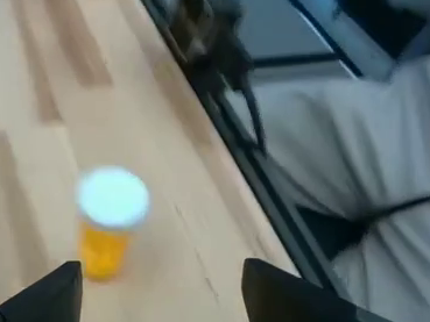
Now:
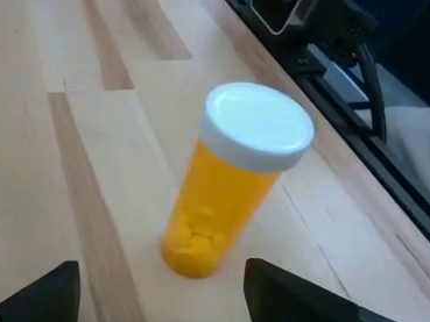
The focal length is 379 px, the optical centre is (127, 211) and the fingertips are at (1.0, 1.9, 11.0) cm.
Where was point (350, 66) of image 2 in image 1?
[238, 91]
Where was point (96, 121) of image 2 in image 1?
[31, 156]
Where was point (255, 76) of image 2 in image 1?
[166, 94]
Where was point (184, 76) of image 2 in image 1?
[106, 103]
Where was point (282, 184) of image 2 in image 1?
[173, 197]
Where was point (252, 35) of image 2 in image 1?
[169, 53]
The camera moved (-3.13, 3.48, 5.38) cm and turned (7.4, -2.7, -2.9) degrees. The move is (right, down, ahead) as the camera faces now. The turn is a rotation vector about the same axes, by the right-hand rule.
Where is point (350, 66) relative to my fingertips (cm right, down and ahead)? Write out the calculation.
Match in image 1: (238, 91)
Lens distortion: small
Without the rotation = (238, 91) rotated by (-7.4, 2.7, 2.9) degrees = (259, 148)
Disparity in x = 259 - 350 = -91 px
Pixels from centre = 259 - 127 = 132 px
Depth = (focal length × move right - pixels from centre × move ahead) / disparity = (379 × (-3.13) - 132 × 5.38) / (-91) = (-1186.27 - 710.16) / (-91) = -1896.43 / (-91) = 20.8 cm
Right of the camera ≈ 12.4 cm
Down from the camera ≈ -8.1 cm
From the fingertips = (right, down, depth) - fingertips = (12.4, -8.1, 20.8) - (1.0, 1.9, 11.0) = (11.4, -10.0, 9.8) cm
Is that point where the fingertips would close? no
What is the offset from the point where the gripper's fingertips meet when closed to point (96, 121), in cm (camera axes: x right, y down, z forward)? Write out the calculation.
Match in image 1: (31, 156)
Lens distortion: small
Without the rotation = (31, 156) rotated by (-7.4, 2.7, 2.9) degrees = (52, 201)
Disparity in y = 201 - 121 = 80 px
Pixels from centre = 201 - 211 = -10 px
Depth = (focal length × move down - pixels from centre × move ahead) / disparity = (379 × 3.48 - (-10) × 5.38) / 80 = (1318.92 - (-53.8)) / 80 = 1372.72 / 80 = 17.2 cm
Right of the camera = (x - centre x) × depth / focal length = (96 - 127) × 17.2 / 379 = -1.4 cm
Down from the camera = (y - centre y) × depth / focal length = (121 - 211) × 17.2 / 379 = -4.1 cm
From the fingertips = (right, down, depth) - fingertips = (-1.4, -4.1, 17.2) - (1.0, 1.9, 11.0) = (-2.4, -6.0, 6.2) cm
Is that point where the fingertips would close? no
